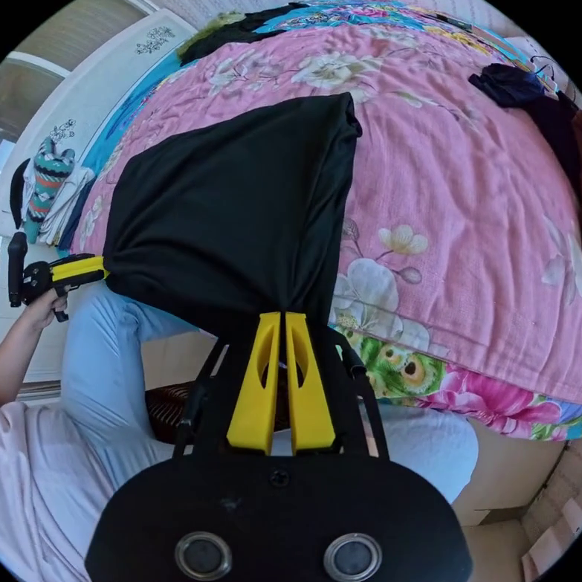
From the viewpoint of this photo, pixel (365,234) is 184mm away.
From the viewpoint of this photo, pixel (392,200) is 180mm away.
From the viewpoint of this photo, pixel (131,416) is 259mm away.
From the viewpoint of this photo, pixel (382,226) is 180mm away.
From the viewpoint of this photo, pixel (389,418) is 198mm away.
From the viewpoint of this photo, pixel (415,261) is 167mm away.
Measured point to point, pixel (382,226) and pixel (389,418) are 210mm apart.
